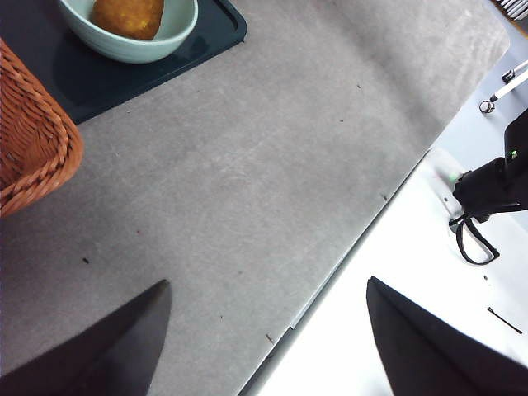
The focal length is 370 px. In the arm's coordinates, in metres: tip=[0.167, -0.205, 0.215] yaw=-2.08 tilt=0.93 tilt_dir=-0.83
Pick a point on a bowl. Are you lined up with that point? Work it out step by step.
Bowl: at (180, 12)
Spot straight below the gripper: (173, 356)
Error right in the picture ≈ -0.039 m
Error up in the picture ≈ 0.299 m
Picture right, in the arm's axes = (cos(yaw), sin(yaw)) = (cos(-2.08), sin(-2.08)) = (-0.487, -0.873)
Picture up, in the arm's axes = (-sin(yaw), cos(yaw)) = (0.873, -0.487)
Move = error right × picture right + error up × picture up = -0.039 × (-0.487, -0.873) + 0.299 × (0.873, -0.487) = (0.280, -0.112) m
Target = tip + move = (0.167, -0.205) + (0.280, -0.112) = (0.447, -0.317) m
Distance to move = √(0.280² + (-0.112)²) = 0.302 m
Lined up (within 0.02 m)? 0.302 ≥ 0.02, so no
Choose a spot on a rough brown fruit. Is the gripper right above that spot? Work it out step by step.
Rough brown fruit: at (129, 18)
Spot straight below the gripper: (173, 356)
Error right in the picture ≈ -0.080 m
Error up in the picture ≈ 0.264 m
Picture right, in the arm's axes = (cos(yaw), sin(yaw)) = (cos(-2.08), sin(-2.08)) = (-0.487, -0.873)
Picture up, in the arm's axes = (-sin(yaw), cos(yaw)) = (0.873, -0.487)
Move = error right × picture right + error up × picture up = -0.080 × (-0.487, -0.873) + 0.264 × (0.873, -0.487) = (0.269, -0.059) m
Target = tip + move = (0.167, -0.205) + (0.269, -0.059) = (0.436, -0.264) m
Distance to move = √(0.269² + (-0.059)²) = 0.275 m
Lined up (within 0.02 m)? 0.275 ≥ 0.02, so no
